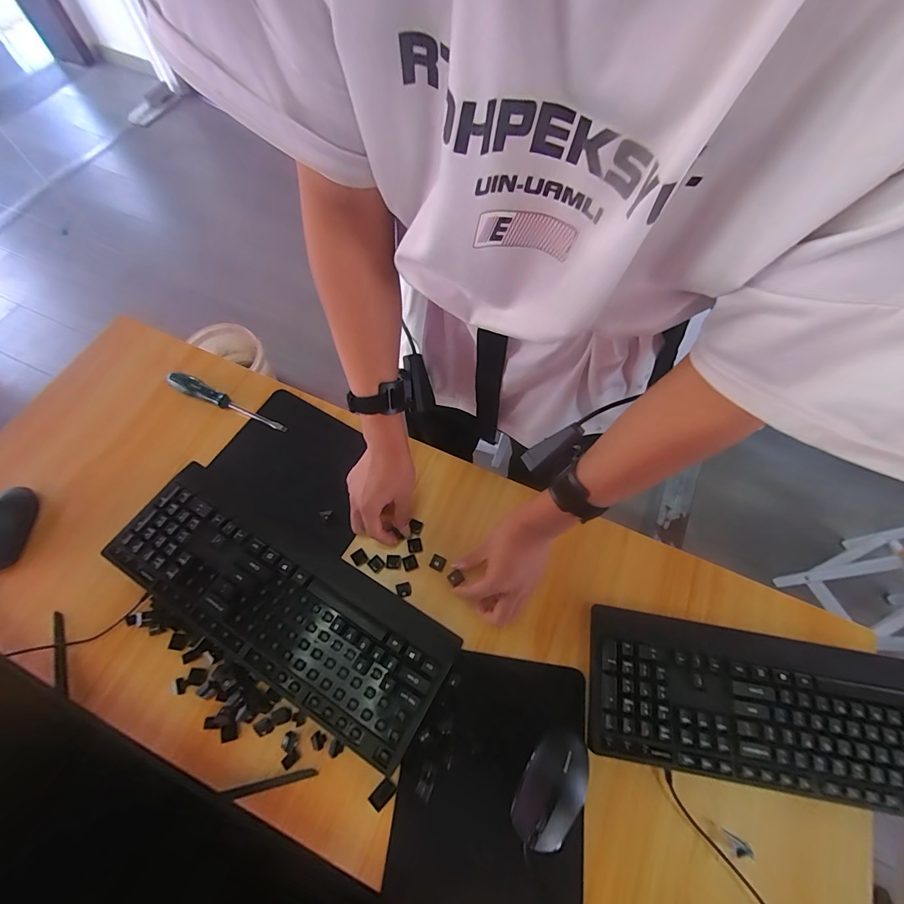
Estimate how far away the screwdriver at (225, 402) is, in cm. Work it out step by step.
Edge pixels: (167, 375), (287, 429)
Physical size across the line of sight ≈ 19.6 cm
Size in pixels = √((287 - 167)² + (429 - 375)²) = 132 px
Focal length ≈ 410 px
Distance from the camera = focal length × physical size / size in pixels = 410 × 19.6 / 132 = 60.9 cm
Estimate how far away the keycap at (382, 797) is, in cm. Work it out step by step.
Edge pixels: (394, 782), (371, 806)
Physical size across the line of sight ≈ 3.5 cm
Size in pixels = √((394 - 371)² + (806 - 782)²) = 33 px
Distance from the camera = focal length × physical size / size in pixels = 410 × 3.5 / 33 = 43.5 cm
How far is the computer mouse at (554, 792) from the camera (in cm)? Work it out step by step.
Edge pixels: (573, 732), (528, 851)
Physical size across the line of sight ≈ 13.4 cm
Size in pixels = √((573 - 528)² + (851 - 732)²) = 127 px
Distance from the camera = focal length × physical size / size in pixels = 410 × 13.4 / 127 = 43.3 cm
